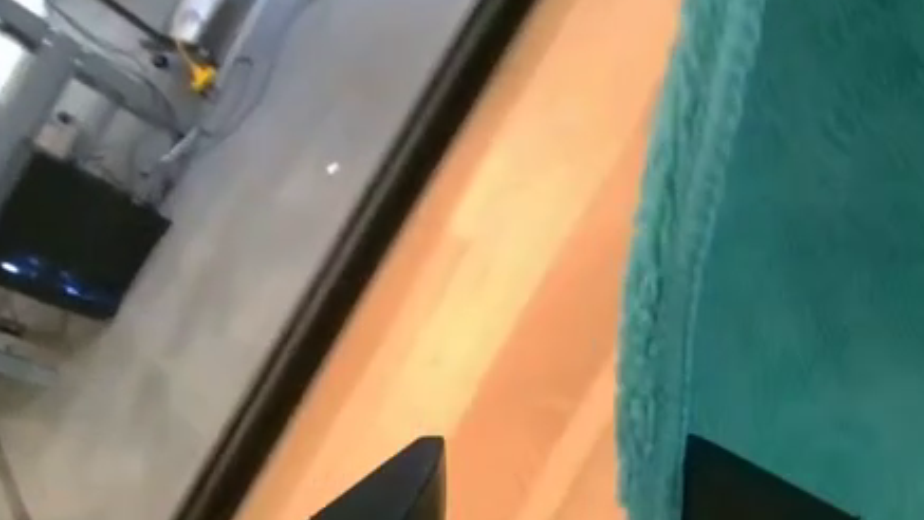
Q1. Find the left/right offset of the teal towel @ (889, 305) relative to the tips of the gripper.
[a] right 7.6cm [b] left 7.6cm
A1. a

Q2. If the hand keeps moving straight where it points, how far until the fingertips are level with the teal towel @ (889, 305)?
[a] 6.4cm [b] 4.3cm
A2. b

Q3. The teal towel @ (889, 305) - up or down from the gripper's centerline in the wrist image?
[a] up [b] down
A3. a

